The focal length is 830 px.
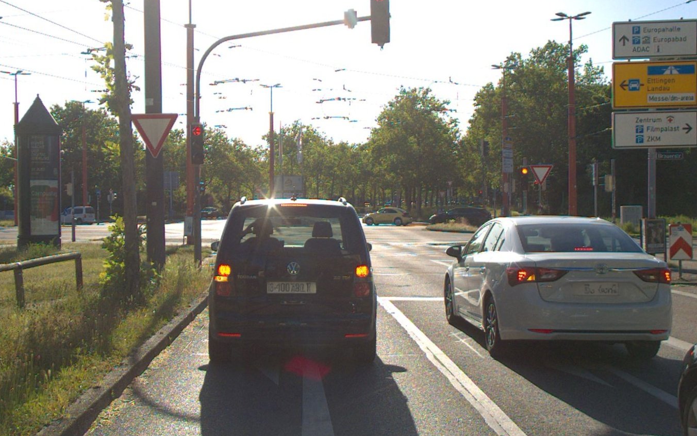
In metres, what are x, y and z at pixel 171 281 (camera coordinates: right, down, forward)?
(-2.92, 1.00, 13.61)

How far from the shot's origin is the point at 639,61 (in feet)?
74.9

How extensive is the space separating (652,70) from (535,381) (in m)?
17.2

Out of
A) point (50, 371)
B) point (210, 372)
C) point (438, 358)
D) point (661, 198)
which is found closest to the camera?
point (50, 371)

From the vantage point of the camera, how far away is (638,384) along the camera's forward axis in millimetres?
7628

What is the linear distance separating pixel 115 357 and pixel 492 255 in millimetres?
4293

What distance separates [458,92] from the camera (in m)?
34.6

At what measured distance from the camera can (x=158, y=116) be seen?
14294mm

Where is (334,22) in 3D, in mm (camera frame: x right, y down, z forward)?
(-298, -3891, 17355)

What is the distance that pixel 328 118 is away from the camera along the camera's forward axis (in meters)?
36.8

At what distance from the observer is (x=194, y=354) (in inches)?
329

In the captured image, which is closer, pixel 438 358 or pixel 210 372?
pixel 210 372

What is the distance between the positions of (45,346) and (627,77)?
1932cm

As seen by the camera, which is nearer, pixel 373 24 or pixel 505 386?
pixel 505 386

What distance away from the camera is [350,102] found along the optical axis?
36465 millimetres

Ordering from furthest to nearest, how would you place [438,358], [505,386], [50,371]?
[438,358] → [505,386] → [50,371]

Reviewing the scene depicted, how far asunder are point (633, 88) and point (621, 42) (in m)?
1.23

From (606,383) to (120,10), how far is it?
835 cm

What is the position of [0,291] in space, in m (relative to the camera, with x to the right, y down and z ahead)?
(-6.12, 1.24, 14.31)

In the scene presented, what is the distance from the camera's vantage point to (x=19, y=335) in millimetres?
7895

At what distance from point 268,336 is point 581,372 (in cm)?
300

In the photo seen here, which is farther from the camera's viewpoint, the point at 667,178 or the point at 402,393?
the point at 667,178

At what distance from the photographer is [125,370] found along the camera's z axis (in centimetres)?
722
